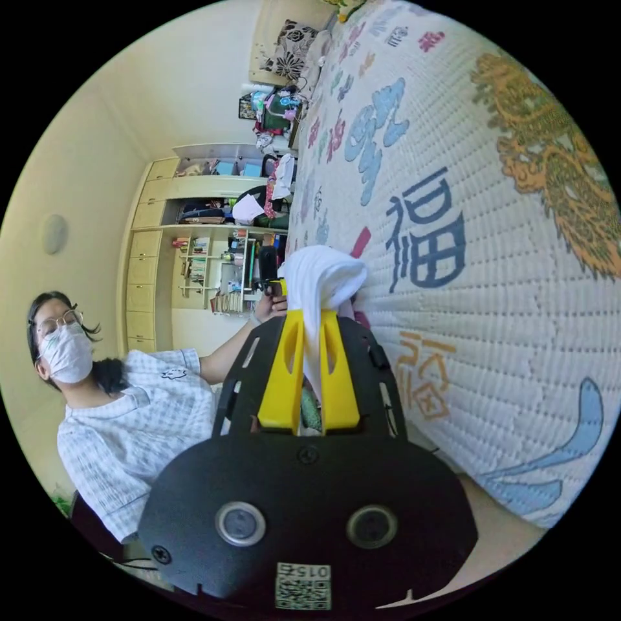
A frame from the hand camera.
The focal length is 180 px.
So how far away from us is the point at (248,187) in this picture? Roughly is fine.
241cm
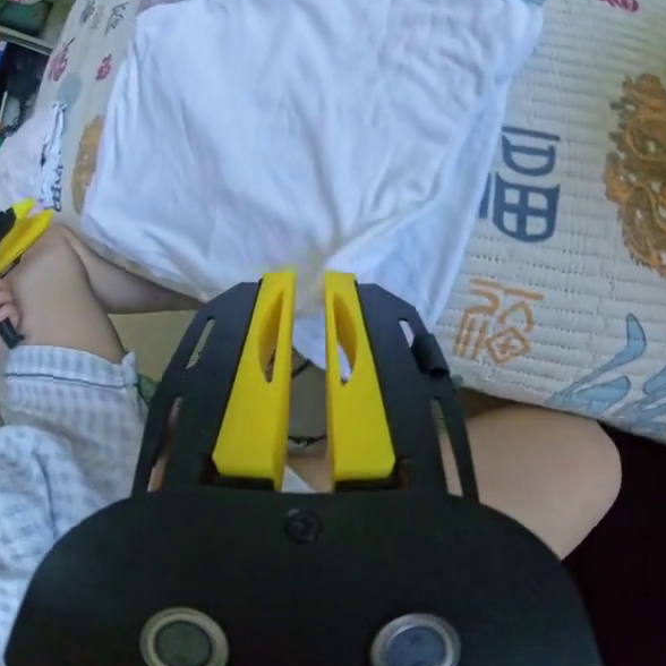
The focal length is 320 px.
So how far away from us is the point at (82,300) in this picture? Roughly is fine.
46cm
